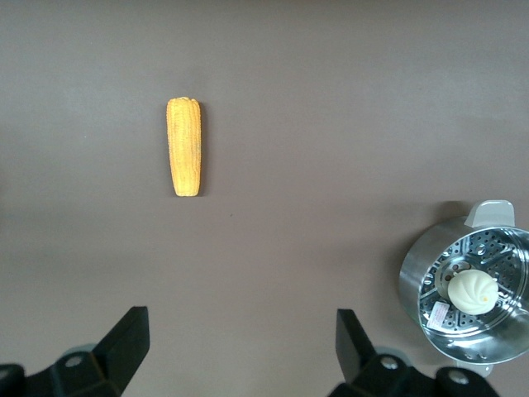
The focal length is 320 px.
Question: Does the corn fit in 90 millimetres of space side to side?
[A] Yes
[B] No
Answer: [A]

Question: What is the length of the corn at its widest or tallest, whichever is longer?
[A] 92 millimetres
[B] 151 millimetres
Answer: [B]

